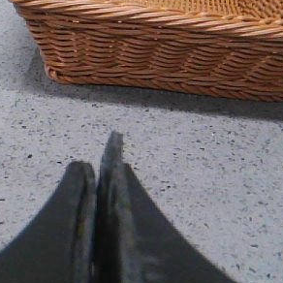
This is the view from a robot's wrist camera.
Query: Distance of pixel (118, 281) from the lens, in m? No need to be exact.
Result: 0.08 meters
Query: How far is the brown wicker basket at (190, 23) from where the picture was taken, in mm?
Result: 259 millimeters
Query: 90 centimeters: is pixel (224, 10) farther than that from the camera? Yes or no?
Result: no
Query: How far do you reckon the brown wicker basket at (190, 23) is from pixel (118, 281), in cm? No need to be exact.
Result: 20 centimeters
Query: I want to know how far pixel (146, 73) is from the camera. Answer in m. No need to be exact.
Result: 0.30 meters
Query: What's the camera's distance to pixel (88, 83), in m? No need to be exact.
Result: 0.32 meters
